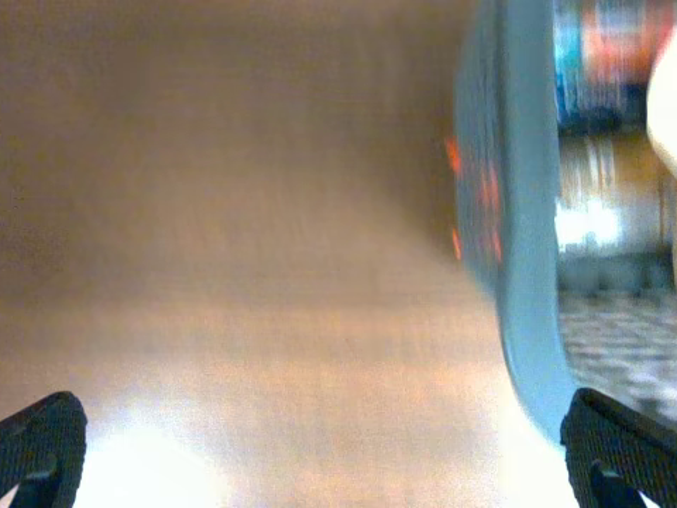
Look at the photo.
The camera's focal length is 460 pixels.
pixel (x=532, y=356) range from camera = 15.5 cm
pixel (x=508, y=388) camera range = 42.4 cm
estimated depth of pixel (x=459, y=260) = 42.3 cm
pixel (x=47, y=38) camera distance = 43.5 cm
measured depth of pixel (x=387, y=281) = 42.6 cm
